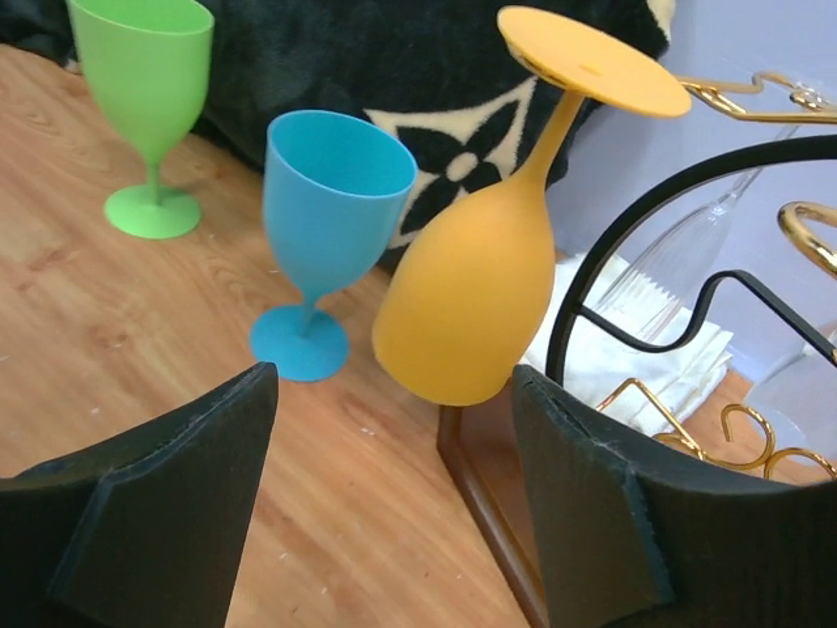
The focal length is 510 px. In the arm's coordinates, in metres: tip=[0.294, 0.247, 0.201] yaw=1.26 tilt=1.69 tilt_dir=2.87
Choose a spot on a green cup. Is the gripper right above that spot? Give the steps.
Green cup: at (144, 49)
Spot straight below the gripper: (293, 592)
Gap right in the picture ≈ -0.159 m
Gap up in the picture ≈ 0.239 m
Picture right, in the arm's axes = (cos(yaw), sin(yaw)) = (cos(1.26), sin(1.26)) = (0.306, 0.952)
Picture up, in the arm's axes = (-sin(yaw), cos(yaw)) = (-0.952, 0.306)
Move = gap right × picture right + gap up × picture up = -0.159 × (0.306, 0.952) + 0.239 × (-0.952, 0.306) = (-0.276, -0.078) m
Target = tip + move = (0.294, 0.247) + (-0.276, -0.078) = (0.018, 0.169) m
Length of the move = √((-0.276)² + (-0.078)²) = 0.287 m
Lined up (within 0.02 m)? 0.287 ≥ 0.02, so no
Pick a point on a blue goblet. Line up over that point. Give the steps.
Blue goblet: at (338, 175)
Spot straight below the gripper: (293, 592)
Gap right in the picture ≈ -0.027 m (measured in the arm's xy plane; from this camera angle, the point appears right of the landing spot)
Gap up in the picture ≈ 0.199 m
Picture right, in the arm's axes = (cos(yaw), sin(yaw)) = (cos(1.26), sin(1.26)) = (0.306, 0.952)
Picture up, in the arm's axes = (-sin(yaw), cos(yaw)) = (-0.952, 0.306)
Move = gap right × picture right + gap up × picture up = -0.027 × (0.306, 0.952) + 0.199 × (-0.952, 0.306) = (-0.198, 0.035) m
Target = tip + move = (0.294, 0.247) + (-0.198, 0.035) = (0.096, 0.282) m
Length of the move = √((-0.198)² + 0.035²) = 0.201 m
Already lined up (within 0.02 m)? 0.201 ≥ 0.02, so no
